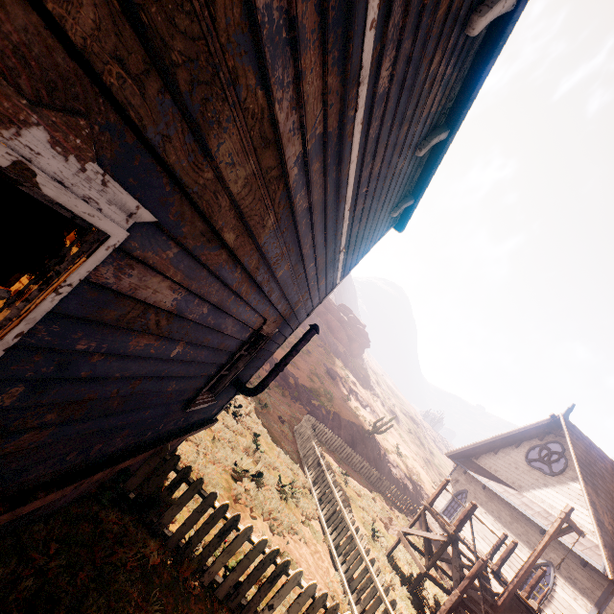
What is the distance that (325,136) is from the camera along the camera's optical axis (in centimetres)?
226

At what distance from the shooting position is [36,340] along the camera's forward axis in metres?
1.50

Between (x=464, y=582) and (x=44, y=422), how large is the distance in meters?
11.5

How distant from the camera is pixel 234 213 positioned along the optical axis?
6.76 ft

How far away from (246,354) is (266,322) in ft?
3.32

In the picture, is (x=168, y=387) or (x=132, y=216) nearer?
(x=132, y=216)

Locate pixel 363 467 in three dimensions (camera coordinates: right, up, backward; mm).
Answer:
(3733, -10690, -20422)

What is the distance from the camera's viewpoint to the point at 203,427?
590 centimetres

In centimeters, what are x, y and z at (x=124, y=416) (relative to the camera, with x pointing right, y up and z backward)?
(-176, -106, -295)

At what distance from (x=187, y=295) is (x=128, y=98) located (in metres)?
1.42

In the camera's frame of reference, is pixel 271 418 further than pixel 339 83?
Yes

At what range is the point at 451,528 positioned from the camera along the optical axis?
9969 millimetres

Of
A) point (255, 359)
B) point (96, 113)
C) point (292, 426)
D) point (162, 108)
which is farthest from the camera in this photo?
point (292, 426)

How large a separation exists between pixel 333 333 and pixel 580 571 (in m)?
37.5

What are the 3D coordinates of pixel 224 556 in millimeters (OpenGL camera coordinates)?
(-1192, -3631, -4461)

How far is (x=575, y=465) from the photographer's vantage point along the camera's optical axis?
13828 mm

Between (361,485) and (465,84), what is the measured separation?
1850 centimetres

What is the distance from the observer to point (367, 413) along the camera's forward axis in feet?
114

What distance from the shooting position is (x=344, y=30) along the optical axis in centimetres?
168

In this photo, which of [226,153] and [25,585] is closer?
[226,153]

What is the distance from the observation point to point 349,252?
5.66 metres

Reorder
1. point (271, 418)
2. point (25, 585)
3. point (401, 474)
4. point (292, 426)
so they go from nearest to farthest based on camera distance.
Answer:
point (25, 585)
point (271, 418)
point (292, 426)
point (401, 474)

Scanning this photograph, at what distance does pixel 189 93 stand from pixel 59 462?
3.01m
